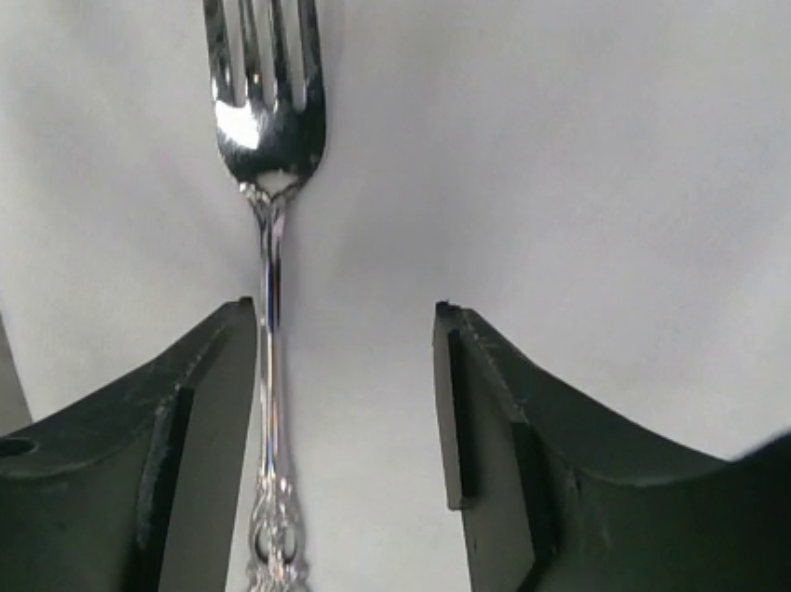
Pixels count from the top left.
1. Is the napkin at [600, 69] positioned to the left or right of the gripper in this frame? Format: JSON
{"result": "right"}
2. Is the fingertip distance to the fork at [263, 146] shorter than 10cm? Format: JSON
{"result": true}
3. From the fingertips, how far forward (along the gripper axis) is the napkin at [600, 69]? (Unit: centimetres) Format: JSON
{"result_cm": 5.7}
